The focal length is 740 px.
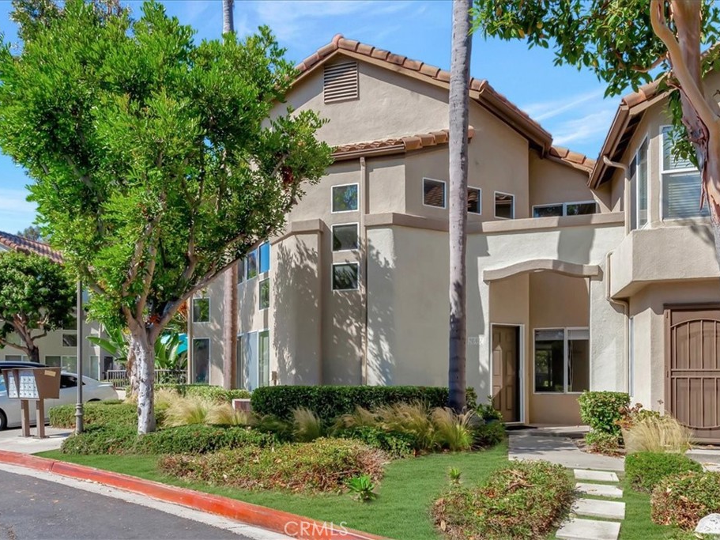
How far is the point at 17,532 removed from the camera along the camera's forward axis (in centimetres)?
848

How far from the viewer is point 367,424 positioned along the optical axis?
45.5 feet

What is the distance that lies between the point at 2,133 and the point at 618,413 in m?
12.1

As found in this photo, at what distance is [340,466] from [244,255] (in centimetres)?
619

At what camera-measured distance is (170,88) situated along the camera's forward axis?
13097mm

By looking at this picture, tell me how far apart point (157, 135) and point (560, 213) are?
12.0 m

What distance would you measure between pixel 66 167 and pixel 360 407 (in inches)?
282

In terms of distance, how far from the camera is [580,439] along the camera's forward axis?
15398 millimetres

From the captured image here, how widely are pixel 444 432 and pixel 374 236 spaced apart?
5504 mm

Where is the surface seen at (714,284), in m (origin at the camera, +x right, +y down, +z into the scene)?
(6.14, 0.25, 12.94)

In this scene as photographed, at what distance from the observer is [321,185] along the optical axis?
1854 centimetres

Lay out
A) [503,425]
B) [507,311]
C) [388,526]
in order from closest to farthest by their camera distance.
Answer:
[388,526]
[503,425]
[507,311]

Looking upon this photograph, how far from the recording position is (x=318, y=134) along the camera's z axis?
66.7 ft

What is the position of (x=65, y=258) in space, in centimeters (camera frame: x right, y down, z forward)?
(-533, -20, 1338)

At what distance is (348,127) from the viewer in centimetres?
2026

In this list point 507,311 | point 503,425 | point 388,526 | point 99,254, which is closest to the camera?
point 388,526

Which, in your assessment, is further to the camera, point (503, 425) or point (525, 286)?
point (525, 286)

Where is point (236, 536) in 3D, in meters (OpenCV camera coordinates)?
(-1.40, 3.03, 8.44)

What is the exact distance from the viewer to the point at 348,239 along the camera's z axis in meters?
18.1

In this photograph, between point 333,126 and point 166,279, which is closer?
point 166,279

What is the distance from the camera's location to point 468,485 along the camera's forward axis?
32.2ft

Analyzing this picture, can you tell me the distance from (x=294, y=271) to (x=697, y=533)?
12552 mm

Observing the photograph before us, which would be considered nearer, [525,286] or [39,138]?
[39,138]
